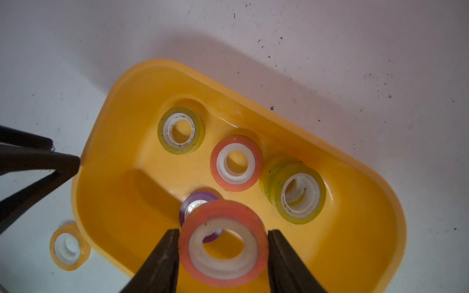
The purple roll at (195, 200): move left or right to align with the gripper?
Answer: right
How do I get the storage box at (355, 228) to the location of the purple roll at (195, 200)? Answer in camera directions: left/right, up/down, forward/back. Measure in inches. Use signs: + is right and up and forward.
Answer: (-6, 0, 2)
Toward the storage box at (355, 228): must the orange tape roll at (223, 207) shift left or right in the frame?
Answer: right
From the camera's viewpoint, does the orange tape roll at (223, 207) sit closer or farther than the purple roll at (195, 200)?
Answer: closer
